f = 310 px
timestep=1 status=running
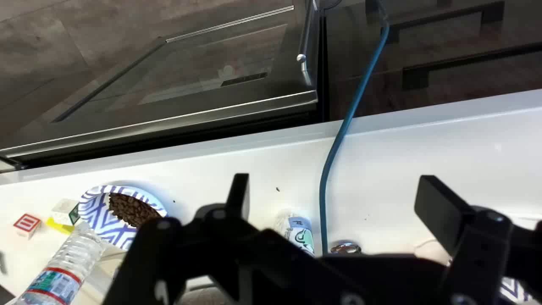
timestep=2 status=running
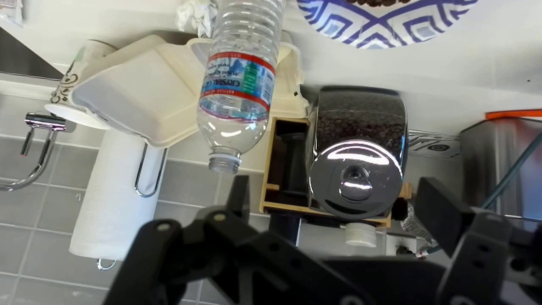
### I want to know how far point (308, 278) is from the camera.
3.0 in

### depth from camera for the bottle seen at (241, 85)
10.0 in

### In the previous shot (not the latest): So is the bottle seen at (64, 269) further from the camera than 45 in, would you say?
Nope

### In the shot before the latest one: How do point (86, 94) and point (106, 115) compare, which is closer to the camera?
Point (106, 115)

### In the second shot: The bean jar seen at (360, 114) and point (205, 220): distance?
14.5 in

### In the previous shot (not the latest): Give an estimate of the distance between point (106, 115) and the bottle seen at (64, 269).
10.4 in

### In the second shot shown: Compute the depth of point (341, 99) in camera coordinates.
18.2 in

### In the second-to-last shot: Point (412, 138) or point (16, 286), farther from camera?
Point (16, 286)

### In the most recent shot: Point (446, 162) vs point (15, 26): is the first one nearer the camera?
Nope

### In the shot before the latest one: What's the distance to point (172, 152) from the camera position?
17.8 in

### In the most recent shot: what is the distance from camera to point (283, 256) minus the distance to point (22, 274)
-23.7 in

